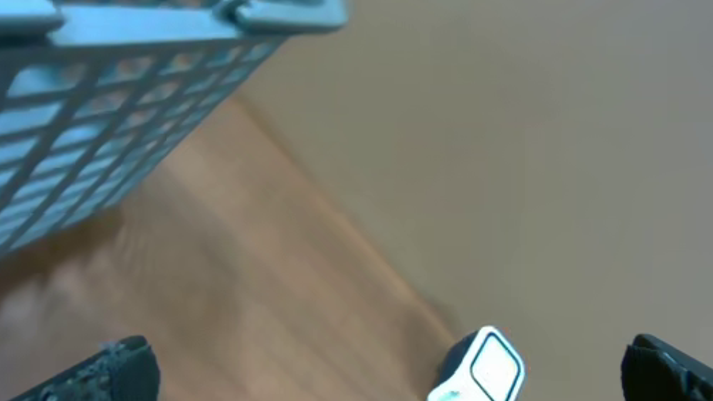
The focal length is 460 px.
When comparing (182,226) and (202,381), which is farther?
(182,226)

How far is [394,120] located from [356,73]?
0.268ft

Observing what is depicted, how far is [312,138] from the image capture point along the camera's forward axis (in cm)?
68.4

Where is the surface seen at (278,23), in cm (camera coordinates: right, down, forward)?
(-3.8, -8.7, 22.9)

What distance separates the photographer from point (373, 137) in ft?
2.133

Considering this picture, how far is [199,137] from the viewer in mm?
596

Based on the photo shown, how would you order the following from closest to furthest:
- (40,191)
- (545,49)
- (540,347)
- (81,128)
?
(81,128) < (40,191) < (545,49) < (540,347)

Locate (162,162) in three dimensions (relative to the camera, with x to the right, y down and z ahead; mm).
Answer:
(-210, -41, 524)

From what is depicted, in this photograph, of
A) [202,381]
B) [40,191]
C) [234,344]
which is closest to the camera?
[40,191]

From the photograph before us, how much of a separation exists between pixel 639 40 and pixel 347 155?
395 millimetres

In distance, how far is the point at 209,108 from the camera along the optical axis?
33.4 cm

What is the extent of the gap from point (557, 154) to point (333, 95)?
0.310m

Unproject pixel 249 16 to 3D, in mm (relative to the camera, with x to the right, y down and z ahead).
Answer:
(-47, -81, 207)

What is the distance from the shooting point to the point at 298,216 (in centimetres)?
63.2

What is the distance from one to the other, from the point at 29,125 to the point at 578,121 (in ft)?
1.783

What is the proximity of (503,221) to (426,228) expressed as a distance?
11.1 centimetres

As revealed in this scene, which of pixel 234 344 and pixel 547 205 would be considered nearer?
pixel 234 344

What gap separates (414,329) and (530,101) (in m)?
0.347

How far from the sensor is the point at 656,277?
1.904 feet

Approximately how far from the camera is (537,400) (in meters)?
0.712

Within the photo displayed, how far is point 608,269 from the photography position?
0.600 m

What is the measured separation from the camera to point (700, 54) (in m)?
0.475

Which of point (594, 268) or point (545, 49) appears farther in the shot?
point (594, 268)
